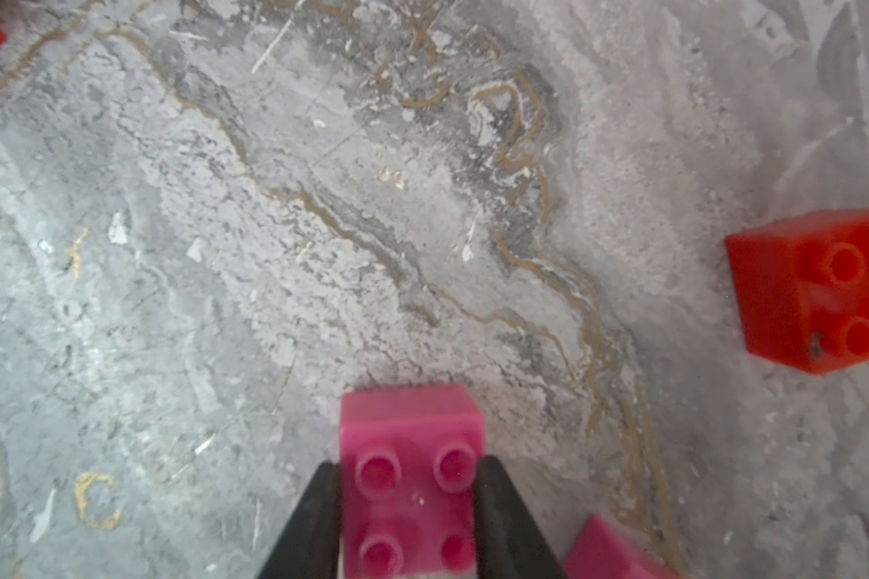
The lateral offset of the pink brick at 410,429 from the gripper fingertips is 0.001 m left.
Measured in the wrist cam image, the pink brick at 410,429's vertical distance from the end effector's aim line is 0.012 m up.
